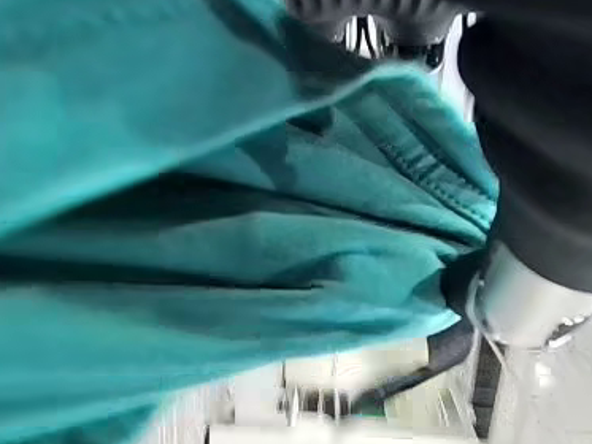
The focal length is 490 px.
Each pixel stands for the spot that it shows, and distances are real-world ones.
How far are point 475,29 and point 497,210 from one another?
3.6 centimetres

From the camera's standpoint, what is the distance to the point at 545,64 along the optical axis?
6.3cm

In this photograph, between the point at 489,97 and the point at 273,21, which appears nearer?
the point at 489,97

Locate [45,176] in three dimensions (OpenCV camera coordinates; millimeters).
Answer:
(-52, -10, 116)

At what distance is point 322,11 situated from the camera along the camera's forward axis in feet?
0.351

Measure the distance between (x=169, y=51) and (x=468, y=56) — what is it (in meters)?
0.062

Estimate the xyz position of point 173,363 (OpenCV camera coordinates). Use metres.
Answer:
(-0.027, 0.032, 0.116)

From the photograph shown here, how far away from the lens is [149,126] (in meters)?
0.117

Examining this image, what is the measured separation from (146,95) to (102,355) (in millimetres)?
57

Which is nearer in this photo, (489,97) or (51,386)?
(489,97)

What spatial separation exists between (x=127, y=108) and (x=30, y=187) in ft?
0.086

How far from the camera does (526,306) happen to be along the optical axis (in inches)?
4.17

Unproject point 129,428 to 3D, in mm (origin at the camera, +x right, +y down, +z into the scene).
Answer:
(-40, 51, 130)

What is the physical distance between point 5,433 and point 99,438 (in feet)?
0.062

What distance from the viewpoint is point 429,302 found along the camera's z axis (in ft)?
0.404

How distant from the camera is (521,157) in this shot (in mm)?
78

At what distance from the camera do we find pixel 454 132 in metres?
0.121

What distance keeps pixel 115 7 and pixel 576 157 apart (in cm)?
9.0

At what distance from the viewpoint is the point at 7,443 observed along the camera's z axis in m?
0.119

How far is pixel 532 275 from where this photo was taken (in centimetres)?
9.7
